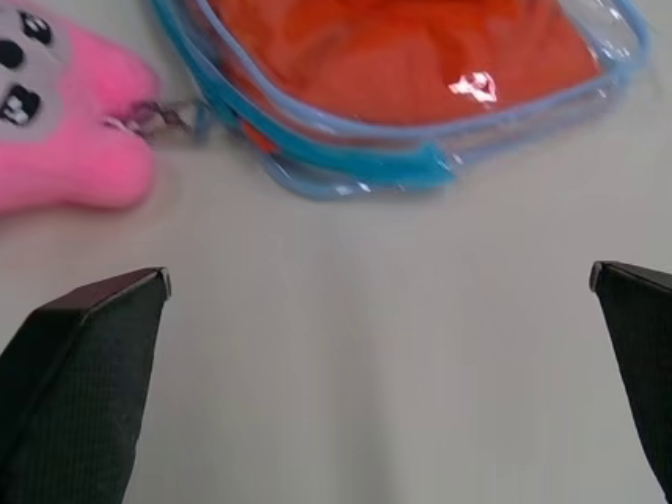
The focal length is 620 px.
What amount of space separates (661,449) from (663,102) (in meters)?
0.249

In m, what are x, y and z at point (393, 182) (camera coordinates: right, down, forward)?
(0.022, -0.027, 0.239)

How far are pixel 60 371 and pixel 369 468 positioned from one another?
0.471 feet

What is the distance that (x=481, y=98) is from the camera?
0.260m

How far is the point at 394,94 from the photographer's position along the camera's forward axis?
251mm

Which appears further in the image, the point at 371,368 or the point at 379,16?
the point at 379,16

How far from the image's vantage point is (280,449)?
19.5cm

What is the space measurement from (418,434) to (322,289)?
6.0cm

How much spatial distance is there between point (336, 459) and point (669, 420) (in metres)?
0.130

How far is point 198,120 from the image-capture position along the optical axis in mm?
248

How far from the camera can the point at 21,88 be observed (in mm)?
203

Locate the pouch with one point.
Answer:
(603, 19)

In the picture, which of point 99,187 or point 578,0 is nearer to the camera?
point 99,187

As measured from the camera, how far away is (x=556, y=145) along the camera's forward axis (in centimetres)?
26.5

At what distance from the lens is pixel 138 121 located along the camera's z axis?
24.2 centimetres

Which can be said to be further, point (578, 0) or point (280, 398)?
point (578, 0)

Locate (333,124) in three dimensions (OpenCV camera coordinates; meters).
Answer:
(-0.001, -0.046, 0.223)

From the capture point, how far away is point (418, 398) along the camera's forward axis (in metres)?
0.205
